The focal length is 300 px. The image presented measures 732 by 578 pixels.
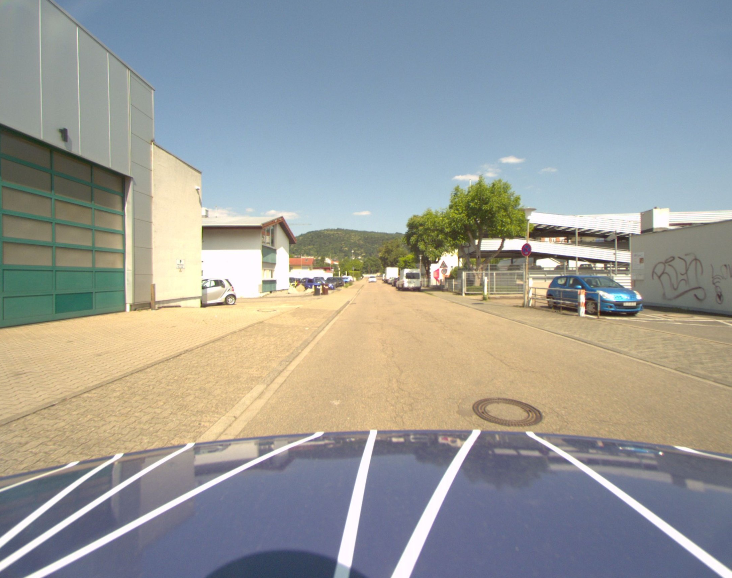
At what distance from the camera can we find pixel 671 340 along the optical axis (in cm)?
707

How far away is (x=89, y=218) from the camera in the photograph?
31.3ft

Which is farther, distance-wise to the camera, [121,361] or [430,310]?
[430,310]

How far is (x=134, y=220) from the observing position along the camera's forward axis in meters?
11.0

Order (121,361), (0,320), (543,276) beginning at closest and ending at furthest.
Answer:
(121,361)
(0,320)
(543,276)

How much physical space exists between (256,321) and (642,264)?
1756 cm

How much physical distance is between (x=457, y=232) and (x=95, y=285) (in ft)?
79.8

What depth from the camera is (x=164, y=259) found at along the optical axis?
12584mm

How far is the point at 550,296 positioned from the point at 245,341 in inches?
486

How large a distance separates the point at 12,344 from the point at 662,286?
2133 cm

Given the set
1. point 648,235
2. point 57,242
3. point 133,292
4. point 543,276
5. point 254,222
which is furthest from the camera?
point 543,276

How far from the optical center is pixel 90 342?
7107 mm

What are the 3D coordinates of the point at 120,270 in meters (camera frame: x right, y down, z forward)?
(-8.45, -0.66, 10.73)

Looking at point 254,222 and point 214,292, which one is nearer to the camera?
point 214,292

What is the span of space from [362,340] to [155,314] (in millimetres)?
8254

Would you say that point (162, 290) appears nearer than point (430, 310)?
Yes

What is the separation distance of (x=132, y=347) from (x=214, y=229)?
17.4m

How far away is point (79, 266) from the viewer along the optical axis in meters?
9.31

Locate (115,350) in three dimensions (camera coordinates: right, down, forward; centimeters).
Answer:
(-518, 126, 651)

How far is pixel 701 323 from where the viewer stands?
9.52 m

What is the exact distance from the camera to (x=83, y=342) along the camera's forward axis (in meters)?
7.09

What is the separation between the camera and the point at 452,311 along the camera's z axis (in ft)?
47.6

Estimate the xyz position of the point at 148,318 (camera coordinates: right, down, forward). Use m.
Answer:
(-7.45, 0.98, 10.73)
